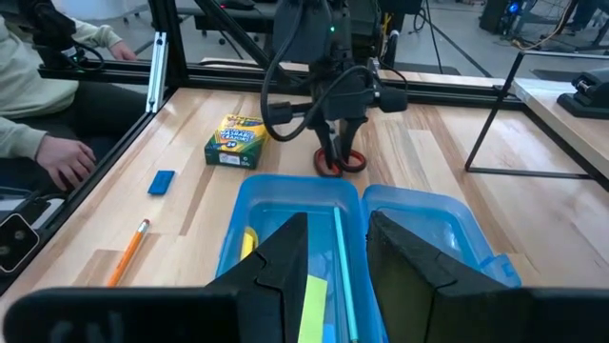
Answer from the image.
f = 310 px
Question: How much is the width of the yellow crayon box @ 235,144?
Options: 7.7 centimetres | 16.7 centimetres | 35.9 centimetres
Answer: 7.7 centimetres

Question: Work out how far the orange pencil @ 138,236 is from the camera's viewpoint.
Options: 71.5 centimetres | 15.8 centimetres | 152.1 centimetres | 33.6 centimetres
Answer: 33.6 centimetres

Question: What distance separates the yellow crayon box @ 235,144 from the camera?
Options: 25.5 centimetres | 43.9 centimetres
Answer: 43.9 centimetres

